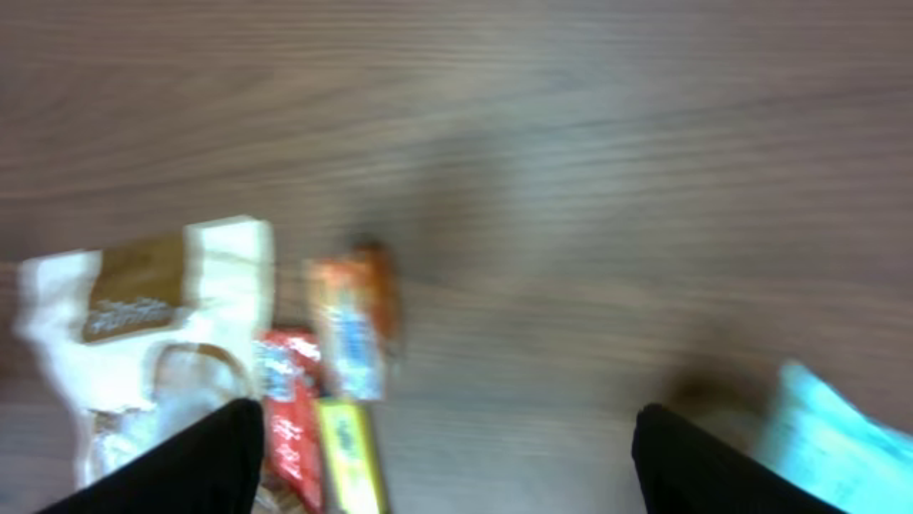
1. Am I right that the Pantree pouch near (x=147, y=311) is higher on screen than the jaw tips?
Yes
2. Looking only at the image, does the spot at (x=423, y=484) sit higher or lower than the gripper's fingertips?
Lower
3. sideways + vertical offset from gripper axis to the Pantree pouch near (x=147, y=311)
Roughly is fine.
Left by 18 cm, down by 7 cm
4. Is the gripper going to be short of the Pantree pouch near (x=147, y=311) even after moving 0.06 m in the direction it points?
Yes
